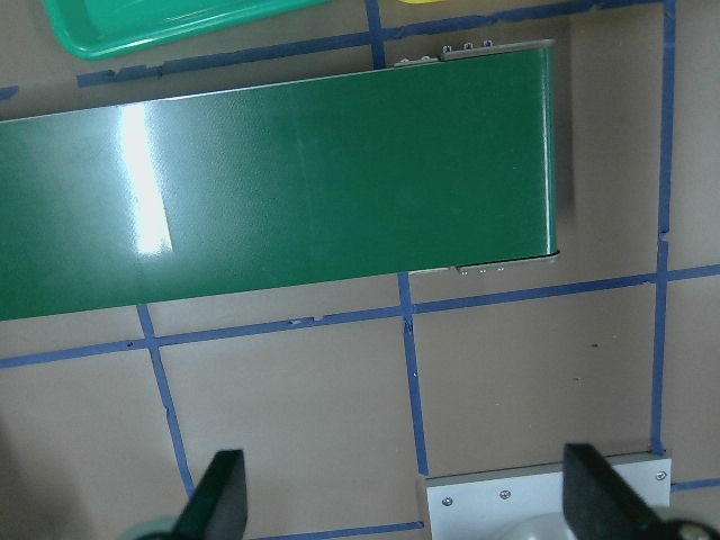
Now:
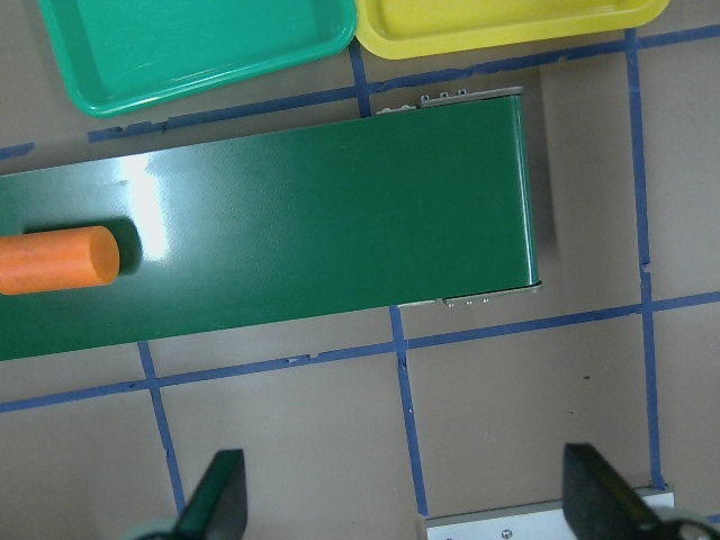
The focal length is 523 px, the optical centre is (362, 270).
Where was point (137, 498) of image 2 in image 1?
[138, 454]
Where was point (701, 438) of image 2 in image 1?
[703, 406]
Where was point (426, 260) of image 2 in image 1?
[441, 226]
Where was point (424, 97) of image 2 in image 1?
[446, 48]
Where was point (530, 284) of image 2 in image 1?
[547, 253]
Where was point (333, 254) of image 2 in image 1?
[343, 218]
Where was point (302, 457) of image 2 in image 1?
[304, 417]
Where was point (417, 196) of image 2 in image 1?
[435, 157]
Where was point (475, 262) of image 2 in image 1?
[492, 229]
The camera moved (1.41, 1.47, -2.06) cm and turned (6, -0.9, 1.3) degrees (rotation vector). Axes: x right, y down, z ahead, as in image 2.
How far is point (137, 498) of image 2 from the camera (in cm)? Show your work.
In image 1: (138, 454)
Lens distortion: small
Corrected for the turn = (138, 454) rotated by (-6, 0.9, -1.3) degrees = (143, 522)
Disparity in y = 522 − 498 = 24 px
Pixels from centre = 522 − 270 = 252 px
Depth = (focal length × move down − pixels from centre × move ahead) / disparity = (523 × 1.47 − 252 × (-2.06)) / 24 = (768.81 − (-519.12)) / 24 = 1287.93 / 24 = 53.7 cm
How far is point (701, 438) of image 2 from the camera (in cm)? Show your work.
In image 1: (703, 406)
Lens distortion: small
Corrected for the turn = (703, 406) rotated by (-6, 0.9, -1.3) degrees = (730, 460)
Disparity in x = 730 − 701 = 29 px
Pixels from centre = 730 − 362 = 368 px
Depth = (focal length × move right − pixels from centre × move ahead) / disparity = (523 × 1.41 − 368 × (-2.06)) / 29 = (737.43 − (-758.08)) / 29 = 1495.51 / 29 = 51.6 cm
